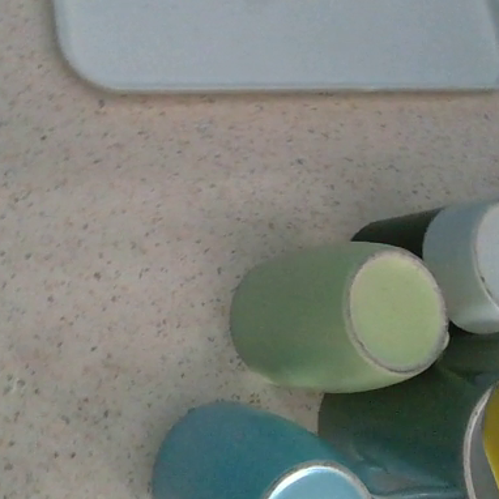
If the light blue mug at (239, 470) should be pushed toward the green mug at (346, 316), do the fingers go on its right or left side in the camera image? left
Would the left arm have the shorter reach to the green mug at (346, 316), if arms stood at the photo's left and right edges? no
